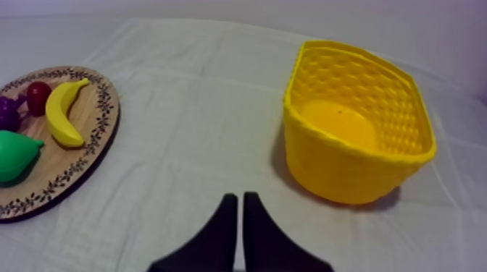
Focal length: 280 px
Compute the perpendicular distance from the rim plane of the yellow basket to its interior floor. around 10.6 cm
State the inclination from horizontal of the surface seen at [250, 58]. around 0 deg
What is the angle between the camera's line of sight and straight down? around 44 deg
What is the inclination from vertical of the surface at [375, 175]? around 6 deg
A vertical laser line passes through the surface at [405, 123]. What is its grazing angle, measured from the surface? around 14 deg
